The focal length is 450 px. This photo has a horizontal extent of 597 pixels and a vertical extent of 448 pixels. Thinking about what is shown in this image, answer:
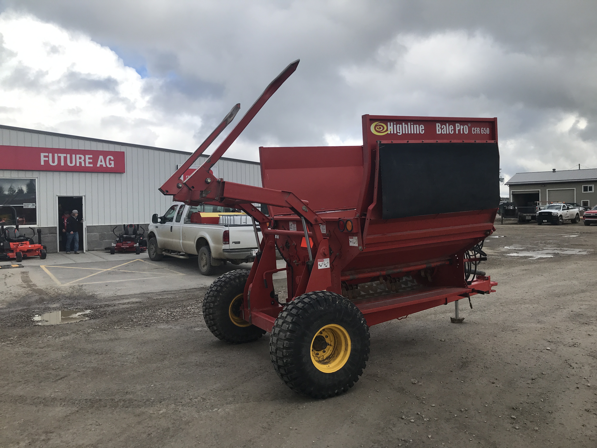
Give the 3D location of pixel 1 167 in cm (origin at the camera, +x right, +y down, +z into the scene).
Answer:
(-1046, -198, 1575)

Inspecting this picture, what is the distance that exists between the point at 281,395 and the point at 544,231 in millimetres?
26135

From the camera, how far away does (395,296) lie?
5.36 m

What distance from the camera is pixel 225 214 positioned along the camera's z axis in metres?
11.5

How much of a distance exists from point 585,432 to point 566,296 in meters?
5.48

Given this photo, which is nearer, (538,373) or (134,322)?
(538,373)

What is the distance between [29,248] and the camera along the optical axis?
1465 centimetres

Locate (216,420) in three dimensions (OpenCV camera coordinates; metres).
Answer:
(-0.65, 1.56, 3.55)

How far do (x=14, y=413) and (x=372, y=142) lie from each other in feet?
12.9

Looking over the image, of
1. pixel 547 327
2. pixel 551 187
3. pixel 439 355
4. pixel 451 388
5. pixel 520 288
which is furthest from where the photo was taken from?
pixel 551 187

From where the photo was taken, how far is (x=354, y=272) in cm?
501

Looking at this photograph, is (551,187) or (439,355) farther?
(551,187)

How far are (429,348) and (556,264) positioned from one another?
884cm

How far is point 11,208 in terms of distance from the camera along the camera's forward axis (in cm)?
1570

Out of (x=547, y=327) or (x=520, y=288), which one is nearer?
(x=547, y=327)

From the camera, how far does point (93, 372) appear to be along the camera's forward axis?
15.2 feet

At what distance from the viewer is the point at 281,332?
3852mm

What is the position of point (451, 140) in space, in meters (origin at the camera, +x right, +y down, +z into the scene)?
(1.67, -0.91, 4.89)

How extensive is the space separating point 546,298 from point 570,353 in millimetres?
3200

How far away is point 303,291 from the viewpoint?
15.4ft

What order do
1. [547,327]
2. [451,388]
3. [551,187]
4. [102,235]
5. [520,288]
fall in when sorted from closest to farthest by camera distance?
[451,388] → [547,327] → [520,288] → [102,235] → [551,187]

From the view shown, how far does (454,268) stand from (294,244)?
85.6 inches

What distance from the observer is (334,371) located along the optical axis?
3992 millimetres
